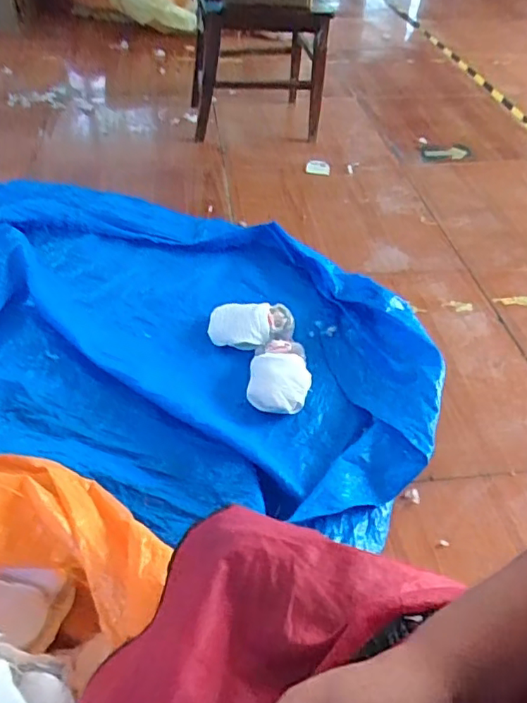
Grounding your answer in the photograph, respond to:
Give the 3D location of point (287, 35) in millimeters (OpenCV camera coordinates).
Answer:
(70, -937, 1623)

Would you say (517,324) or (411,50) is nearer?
(517,324)

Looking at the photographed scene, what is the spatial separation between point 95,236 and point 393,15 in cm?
191.9

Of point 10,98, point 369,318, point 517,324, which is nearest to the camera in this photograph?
point 369,318

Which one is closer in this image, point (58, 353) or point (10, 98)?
point (58, 353)

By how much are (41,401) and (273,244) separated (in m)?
0.657

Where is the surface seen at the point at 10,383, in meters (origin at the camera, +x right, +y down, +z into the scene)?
(-0.476, 0.060, 1.032)

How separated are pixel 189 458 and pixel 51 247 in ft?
2.191

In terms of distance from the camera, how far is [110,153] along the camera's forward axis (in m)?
1.608

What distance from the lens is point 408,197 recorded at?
1.680 metres

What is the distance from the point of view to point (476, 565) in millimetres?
863

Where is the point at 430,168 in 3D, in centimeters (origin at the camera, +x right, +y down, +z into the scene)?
(55.3, -60.9, 181.7)

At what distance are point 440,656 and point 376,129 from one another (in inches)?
76.06

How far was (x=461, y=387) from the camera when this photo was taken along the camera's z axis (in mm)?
1154

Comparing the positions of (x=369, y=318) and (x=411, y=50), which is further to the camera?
(x=411, y=50)

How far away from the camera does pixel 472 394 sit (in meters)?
1.146

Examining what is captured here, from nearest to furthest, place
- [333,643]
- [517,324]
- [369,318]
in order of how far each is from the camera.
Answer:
1. [333,643]
2. [369,318]
3. [517,324]

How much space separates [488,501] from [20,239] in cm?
115.2

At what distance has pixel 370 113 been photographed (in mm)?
1996

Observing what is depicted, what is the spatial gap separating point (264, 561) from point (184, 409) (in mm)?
569

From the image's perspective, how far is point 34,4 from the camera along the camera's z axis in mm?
2123

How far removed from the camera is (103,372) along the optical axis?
1062mm

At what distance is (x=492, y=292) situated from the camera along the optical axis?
4.556ft
